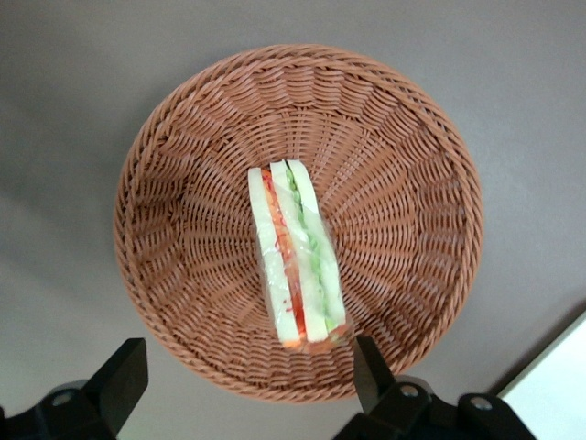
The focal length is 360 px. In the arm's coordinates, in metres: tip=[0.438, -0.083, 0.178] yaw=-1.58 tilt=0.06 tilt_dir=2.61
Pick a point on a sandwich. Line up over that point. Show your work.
Sandwich: at (295, 261)
Going straight down, the gripper lands at: (278, 283)
Error right in the picture ~ 0.011 m
Error up in the picture ~ 0.012 m
Picture right, in the arm's axes = (cos(yaw), sin(yaw)) = (cos(-1.58), sin(-1.58)) = (-0.009, -1.000)
Picture up, in the arm's axes = (-sin(yaw), cos(yaw)) = (1.000, -0.009)
Move = error right * picture right + error up * picture up = 0.011 * (-0.009, -1.000) + 0.012 * (1.000, -0.009) = (0.012, -0.011) m
Goal = tip + move = (0.438, -0.083) + (0.012, -0.011) = (0.450, -0.094) m
Length of the move = sqrt(0.012**2 + (-0.011)**2) = 0.016 m
Already lined up (within 0.02 m)? 0.016 < 0.02, so yes
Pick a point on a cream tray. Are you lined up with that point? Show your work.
Cream tray: at (558, 390)
Going straight down, the gripper lands at: (278, 283)
Error right in the picture ~ 0.281 m
Error up in the picture ~ -0.163 m
Picture right, in the arm's axes = (cos(yaw), sin(yaw)) = (cos(-1.58), sin(-1.58)) = (-0.009, -1.000)
Picture up, in the arm's axes = (-sin(yaw), cos(yaw)) = (1.000, -0.009)
Move = error right * picture right + error up * picture up = 0.281 * (-0.009, -1.000) + (-0.163) * (1.000, -0.009) = (-0.166, -0.280) m
Goal = tip + move = (0.438, -0.083) + (-0.166, -0.280) = (0.272, -0.363) m
Length of the move = sqrt((-0.166)**2 + (-0.280)**2) = 0.326 m
Lined up (within 0.02 m)? 0.326 >= 0.02, so no
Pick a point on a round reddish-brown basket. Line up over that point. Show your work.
Round reddish-brown basket: at (183, 229)
Going straight down, the gripper lands at: (278, 283)
Error right in the picture ~ -0.093 m
Error up in the picture ~ 0.014 m
Picture right, in the arm's axes = (cos(yaw), sin(yaw)) = (cos(-1.58), sin(-1.58)) = (-0.009, -1.000)
Picture up, in the arm's axes = (-sin(yaw), cos(yaw)) = (1.000, -0.009)
Move = error right * picture right + error up * picture up = -0.093 * (-0.009, -1.000) + 0.014 * (1.000, -0.009) = (0.015, 0.093) m
Goal = tip + move = (0.438, -0.083) + (0.015, 0.093) = (0.453, 0.010) m
Length of the move = sqrt(0.015**2 + 0.093**2) = 0.094 m
Already lined up (within 0.02 m)? 0.094 >= 0.02, so no
